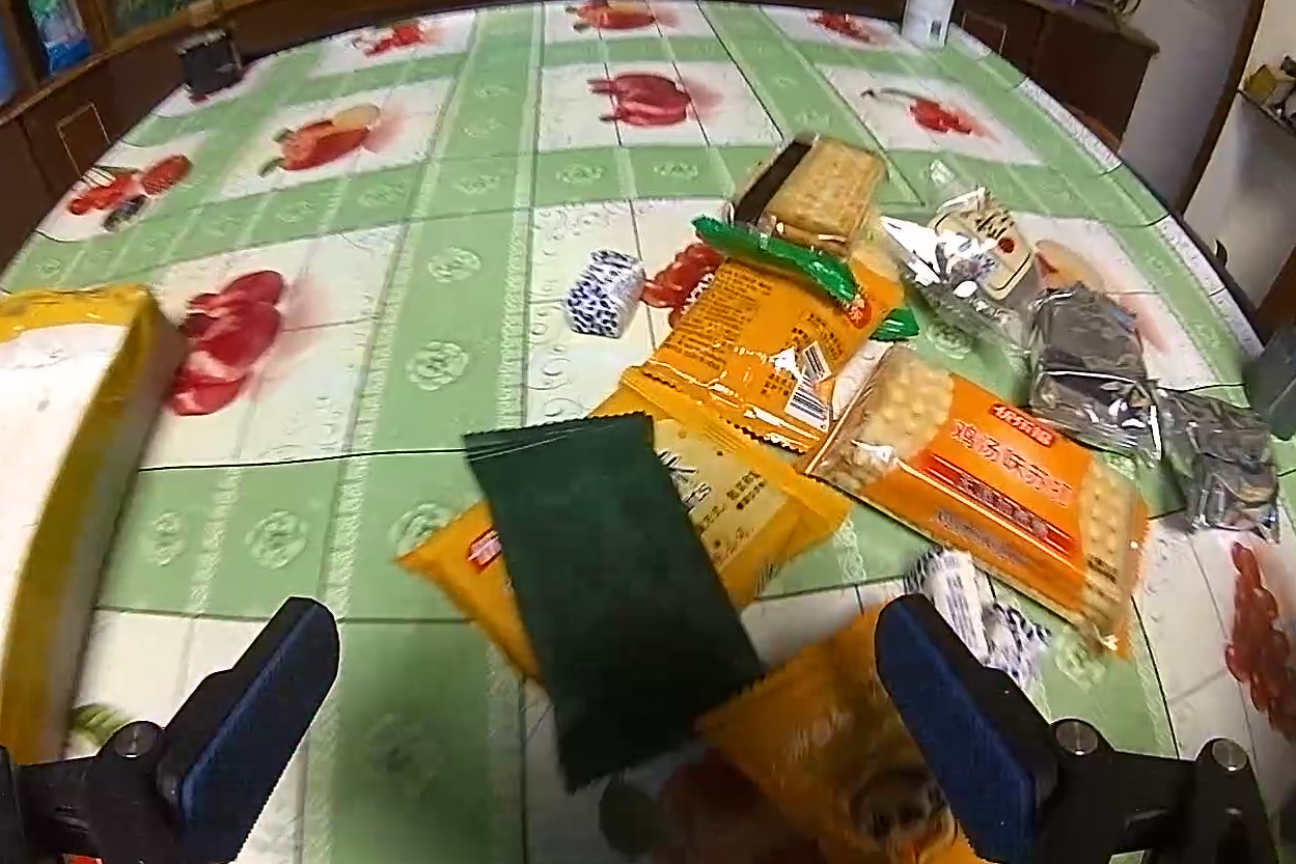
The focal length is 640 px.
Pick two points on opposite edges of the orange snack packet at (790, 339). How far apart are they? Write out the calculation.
True span ≈ 5.4 cm
Endpoints: (703, 291), (840, 367)
Apparent span = √((840 - 703)² + (367 - 291)²) = 157 px
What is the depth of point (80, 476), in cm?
16.2
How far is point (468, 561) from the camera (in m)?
0.158
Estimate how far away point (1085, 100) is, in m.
1.039
